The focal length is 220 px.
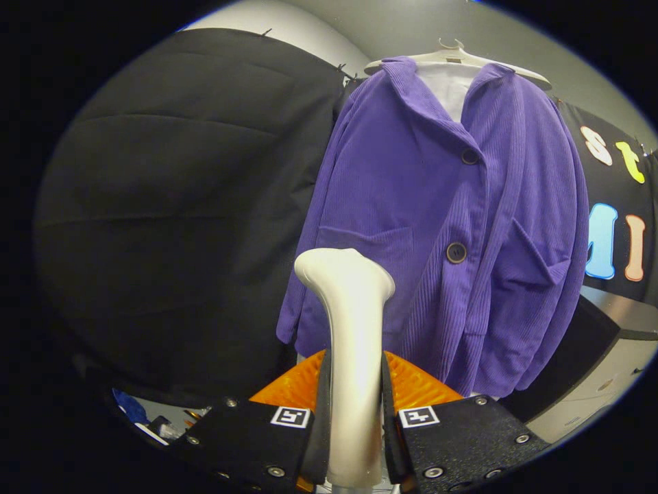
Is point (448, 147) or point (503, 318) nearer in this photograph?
point (503, 318)

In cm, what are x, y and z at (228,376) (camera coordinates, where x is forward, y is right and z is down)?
(74.4, -45.5, 62.1)

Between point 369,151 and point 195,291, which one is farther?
point 195,291

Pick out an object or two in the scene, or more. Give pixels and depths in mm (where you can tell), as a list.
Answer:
- jacket [445, 219]: 225 mm
- steamer [352, 343]: 120 mm
- hanger [458, 58]

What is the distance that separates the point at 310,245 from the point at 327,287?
0.731ft

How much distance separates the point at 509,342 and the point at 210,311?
2.716 feet

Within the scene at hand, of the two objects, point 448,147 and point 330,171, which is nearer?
point 448,147

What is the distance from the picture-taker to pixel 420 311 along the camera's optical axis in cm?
22.7

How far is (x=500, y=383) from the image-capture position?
16.2 centimetres

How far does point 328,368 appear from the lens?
0.365ft

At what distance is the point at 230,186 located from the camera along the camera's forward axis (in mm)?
670

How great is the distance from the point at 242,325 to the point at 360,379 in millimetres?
816

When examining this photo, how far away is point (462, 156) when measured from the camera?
20.2 cm

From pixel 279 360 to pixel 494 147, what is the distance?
3.713 feet

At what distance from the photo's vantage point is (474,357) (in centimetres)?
16.3

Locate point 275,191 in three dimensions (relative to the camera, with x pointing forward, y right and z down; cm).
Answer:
(79.9, -20.1, -23.7)

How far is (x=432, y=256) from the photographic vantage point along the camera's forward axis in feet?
0.74

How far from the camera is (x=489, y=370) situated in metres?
0.18
